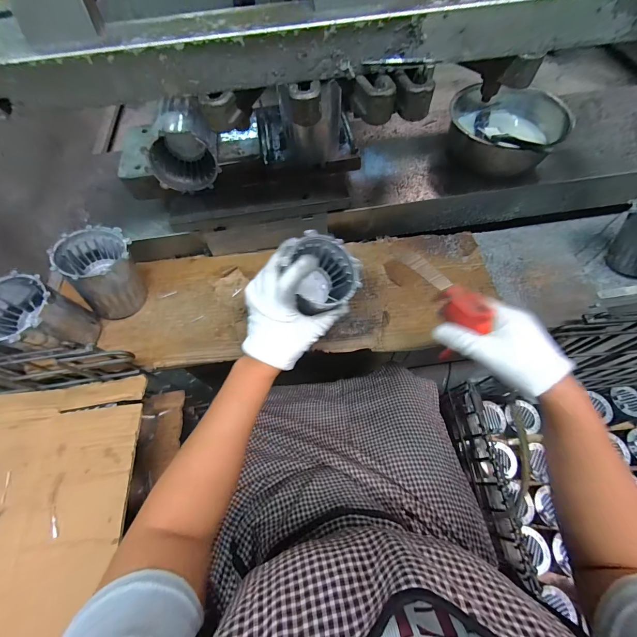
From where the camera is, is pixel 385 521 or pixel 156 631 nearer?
pixel 156 631

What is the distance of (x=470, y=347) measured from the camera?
1.068 ft

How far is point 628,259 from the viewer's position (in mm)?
565

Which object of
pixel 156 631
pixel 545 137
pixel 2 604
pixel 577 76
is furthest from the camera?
pixel 577 76

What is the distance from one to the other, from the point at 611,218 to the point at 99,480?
39.72 inches

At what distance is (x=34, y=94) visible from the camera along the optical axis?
0.264 metres

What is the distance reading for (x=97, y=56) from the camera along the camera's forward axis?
9.85 inches

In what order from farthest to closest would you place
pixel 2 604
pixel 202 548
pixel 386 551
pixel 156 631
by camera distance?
pixel 2 604
pixel 202 548
pixel 386 551
pixel 156 631

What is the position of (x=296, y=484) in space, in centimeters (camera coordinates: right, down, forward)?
(-3.4, 25.3, 46.9)

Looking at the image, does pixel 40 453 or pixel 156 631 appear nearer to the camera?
pixel 156 631

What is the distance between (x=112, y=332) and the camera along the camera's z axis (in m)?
0.500

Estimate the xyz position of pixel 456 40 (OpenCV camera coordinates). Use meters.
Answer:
(0.122, -0.245, 0.271)

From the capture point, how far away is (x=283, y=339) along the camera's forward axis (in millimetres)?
380

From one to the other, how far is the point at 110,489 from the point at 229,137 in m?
0.535

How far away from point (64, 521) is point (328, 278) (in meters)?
0.449

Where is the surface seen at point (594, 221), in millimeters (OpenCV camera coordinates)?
(581, -204, 644)

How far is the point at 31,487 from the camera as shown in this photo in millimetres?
398

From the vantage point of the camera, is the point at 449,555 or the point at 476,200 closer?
the point at 449,555

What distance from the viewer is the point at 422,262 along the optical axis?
329 millimetres

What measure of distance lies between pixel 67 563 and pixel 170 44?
1.778ft

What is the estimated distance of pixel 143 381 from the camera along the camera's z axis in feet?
1.540

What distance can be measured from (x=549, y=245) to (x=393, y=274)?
28.2cm

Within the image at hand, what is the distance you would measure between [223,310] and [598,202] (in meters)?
0.718
